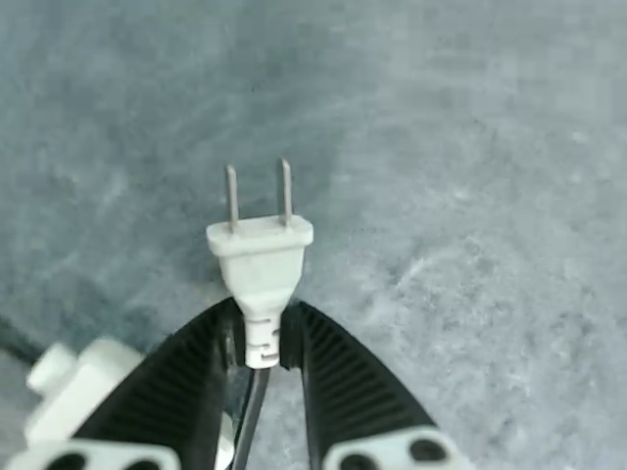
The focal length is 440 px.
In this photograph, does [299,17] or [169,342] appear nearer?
[169,342]

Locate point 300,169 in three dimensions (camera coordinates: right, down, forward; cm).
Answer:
(-0.2, -2.0, 14.9)

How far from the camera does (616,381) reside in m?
0.16

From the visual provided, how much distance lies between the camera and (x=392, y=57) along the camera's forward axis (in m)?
0.15

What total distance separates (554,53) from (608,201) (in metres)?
0.05

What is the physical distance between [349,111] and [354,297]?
63 millimetres

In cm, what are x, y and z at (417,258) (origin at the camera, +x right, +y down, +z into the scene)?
(3.8, 0.9, 15.4)

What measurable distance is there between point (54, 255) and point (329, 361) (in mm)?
100

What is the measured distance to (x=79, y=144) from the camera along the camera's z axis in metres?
0.14

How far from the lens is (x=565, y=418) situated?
0.17m

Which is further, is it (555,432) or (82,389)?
(555,432)

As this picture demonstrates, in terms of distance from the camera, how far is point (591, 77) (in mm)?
149

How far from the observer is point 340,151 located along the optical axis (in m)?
0.15

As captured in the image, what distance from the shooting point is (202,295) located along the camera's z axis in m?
0.15

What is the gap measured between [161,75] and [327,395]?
0.364 feet

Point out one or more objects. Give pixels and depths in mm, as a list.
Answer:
- white two-prong plug (260,240): 111 mm

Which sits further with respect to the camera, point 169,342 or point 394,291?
point 394,291

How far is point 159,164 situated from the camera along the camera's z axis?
148 mm
